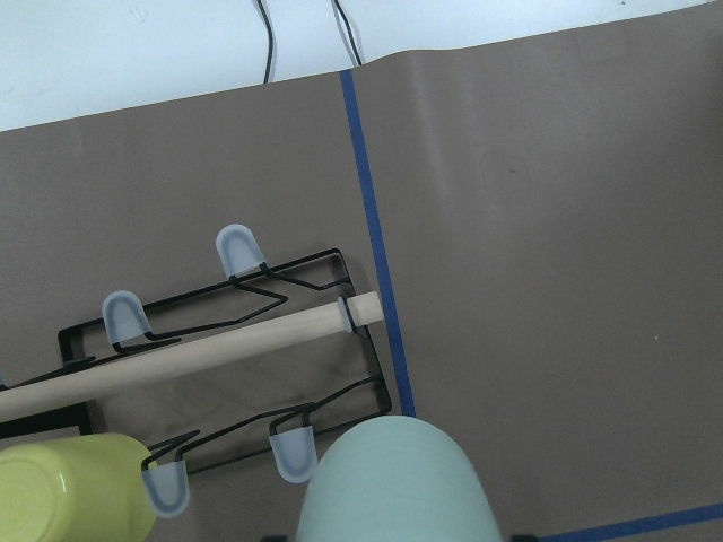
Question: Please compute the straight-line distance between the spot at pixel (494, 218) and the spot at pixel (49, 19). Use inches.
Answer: 20.6 in

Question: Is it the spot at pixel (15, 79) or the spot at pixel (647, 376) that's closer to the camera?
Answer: the spot at pixel (647, 376)

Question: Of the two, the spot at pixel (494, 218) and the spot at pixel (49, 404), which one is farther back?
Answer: the spot at pixel (494, 218)

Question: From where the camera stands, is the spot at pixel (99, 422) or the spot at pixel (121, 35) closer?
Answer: the spot at pixel (99, 422)

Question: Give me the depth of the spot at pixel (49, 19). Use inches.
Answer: 22.3 in

